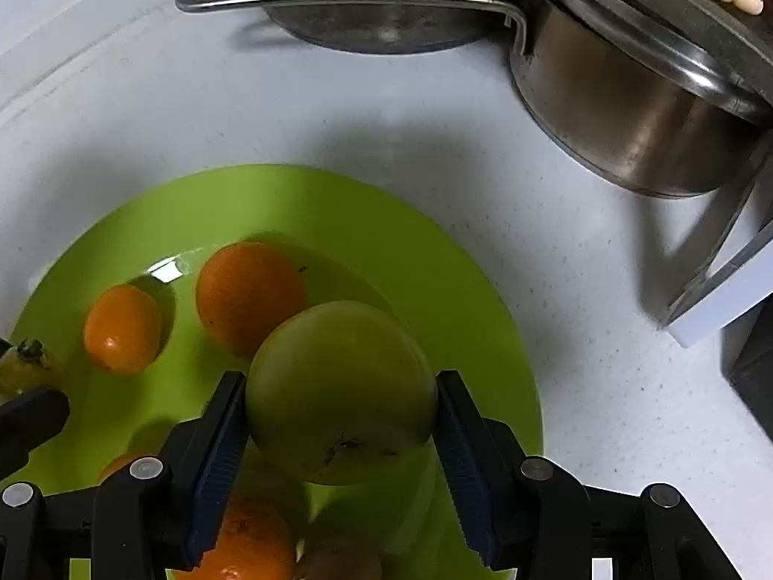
The breadth of the large green round fruit is about 0.046 m.
The large green round fruit lies at roughly 0.095 m from the camera.
